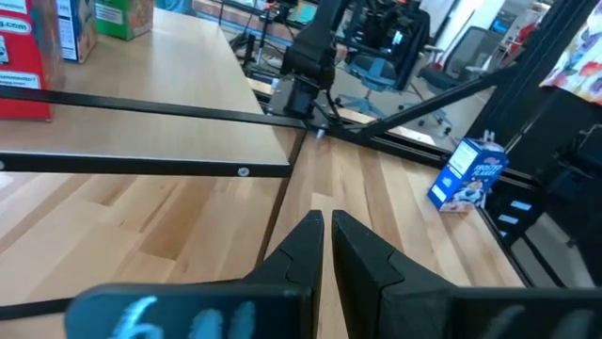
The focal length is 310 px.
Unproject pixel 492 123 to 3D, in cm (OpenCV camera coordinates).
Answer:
(37.0, -9.5, 59.2)

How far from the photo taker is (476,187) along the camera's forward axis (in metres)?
0.498

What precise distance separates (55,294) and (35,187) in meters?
0.138

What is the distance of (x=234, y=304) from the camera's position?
0.035 m

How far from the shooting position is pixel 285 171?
222 millimetres

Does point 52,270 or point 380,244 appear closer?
point 380,244

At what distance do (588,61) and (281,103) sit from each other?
319.6 cm

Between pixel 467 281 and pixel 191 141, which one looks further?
pixel 467 281

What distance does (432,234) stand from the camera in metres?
0.457

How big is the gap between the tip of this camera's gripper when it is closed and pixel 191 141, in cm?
13.7

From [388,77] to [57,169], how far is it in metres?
2.972

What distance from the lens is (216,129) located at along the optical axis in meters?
0.231

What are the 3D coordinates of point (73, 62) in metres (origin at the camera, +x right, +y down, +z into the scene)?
(-0.187, -0.089, 0.246)

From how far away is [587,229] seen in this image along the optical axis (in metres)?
2.143

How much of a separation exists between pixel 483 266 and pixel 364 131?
322mm

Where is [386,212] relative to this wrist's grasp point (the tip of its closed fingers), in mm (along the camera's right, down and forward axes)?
(118, 43, 360)

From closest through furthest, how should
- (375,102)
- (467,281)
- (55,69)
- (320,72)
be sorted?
(55,69)
(467,281)
(320,72)
(375,102)

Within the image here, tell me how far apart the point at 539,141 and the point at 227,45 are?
324.6 cm

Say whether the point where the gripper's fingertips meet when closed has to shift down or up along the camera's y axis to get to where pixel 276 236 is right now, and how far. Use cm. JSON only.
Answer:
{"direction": "down", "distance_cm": 5.8}

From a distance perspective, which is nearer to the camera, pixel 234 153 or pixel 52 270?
pixel 234 153

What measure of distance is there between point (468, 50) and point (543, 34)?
3.631m

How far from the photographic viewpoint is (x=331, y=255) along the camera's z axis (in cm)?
36.3

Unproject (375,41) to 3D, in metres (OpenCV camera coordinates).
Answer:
(0.480, -0.862, 2.010)

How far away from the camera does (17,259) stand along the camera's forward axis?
255 millimetres

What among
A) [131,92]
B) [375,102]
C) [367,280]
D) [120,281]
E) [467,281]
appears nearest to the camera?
[367,280]

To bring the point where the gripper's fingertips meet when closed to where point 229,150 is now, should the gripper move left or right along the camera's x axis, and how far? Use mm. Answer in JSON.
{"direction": "left", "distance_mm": 62}

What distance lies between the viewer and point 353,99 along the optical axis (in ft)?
10.271
